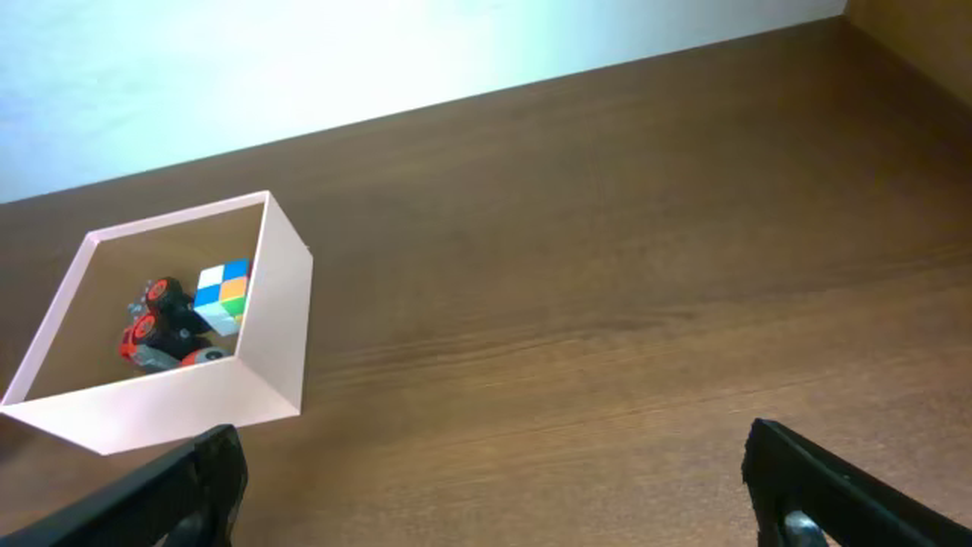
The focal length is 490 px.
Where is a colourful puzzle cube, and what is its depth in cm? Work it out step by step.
Location: (224, 280)
Edge pixels: (216, 331), (224, 265)
Apparent span = sqrt((224 - 216)^2 + (331 - 265)^2) = 66 px
Real span ≈ 6.6 cm
Distance = focal length * real span / apparent span = 490 * 6.6 / 66 = 49.0 cm
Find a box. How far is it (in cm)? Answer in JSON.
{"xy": [79, 394], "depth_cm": 35.6}
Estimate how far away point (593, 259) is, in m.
0.486
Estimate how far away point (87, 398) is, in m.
0.360
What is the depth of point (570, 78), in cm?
69.2
